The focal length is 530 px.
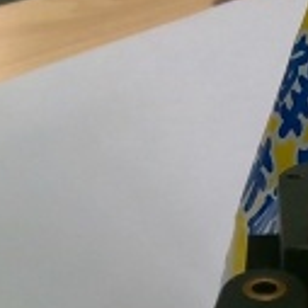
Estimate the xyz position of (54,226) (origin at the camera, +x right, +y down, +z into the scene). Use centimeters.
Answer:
(-5.2, 4.1, 30.8)

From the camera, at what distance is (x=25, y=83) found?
37.3 centimetres

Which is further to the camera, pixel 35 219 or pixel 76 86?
pixel 76 86

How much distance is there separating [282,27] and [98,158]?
21.4 cm

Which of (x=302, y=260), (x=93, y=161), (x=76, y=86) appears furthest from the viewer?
(x=76, y=86)

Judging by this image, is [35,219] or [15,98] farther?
[15,98]

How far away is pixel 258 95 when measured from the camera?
1.301 ft

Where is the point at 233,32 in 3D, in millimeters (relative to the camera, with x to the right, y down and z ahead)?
(67, -100, 440)

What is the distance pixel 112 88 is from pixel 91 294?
0.15m

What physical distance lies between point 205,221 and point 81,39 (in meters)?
0.19

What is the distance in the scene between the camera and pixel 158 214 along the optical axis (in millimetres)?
321

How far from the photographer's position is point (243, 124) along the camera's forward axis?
0.38m

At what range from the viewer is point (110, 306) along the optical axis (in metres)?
0.28

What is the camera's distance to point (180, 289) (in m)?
0.29

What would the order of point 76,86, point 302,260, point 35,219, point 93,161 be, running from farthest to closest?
point 76,86
point 93,161
point 35,219
point 302,260

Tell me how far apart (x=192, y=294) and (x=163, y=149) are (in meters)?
0.10

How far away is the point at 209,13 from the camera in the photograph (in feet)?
1.48

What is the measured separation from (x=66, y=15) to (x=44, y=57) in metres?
0.05

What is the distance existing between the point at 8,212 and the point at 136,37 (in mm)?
173

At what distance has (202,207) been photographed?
328 millimetres

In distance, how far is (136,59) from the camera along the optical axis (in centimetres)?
40.2

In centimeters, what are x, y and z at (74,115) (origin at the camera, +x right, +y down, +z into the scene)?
(-4.8, -2.4, 36.1)

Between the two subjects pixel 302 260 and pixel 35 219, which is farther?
pixel 35 219
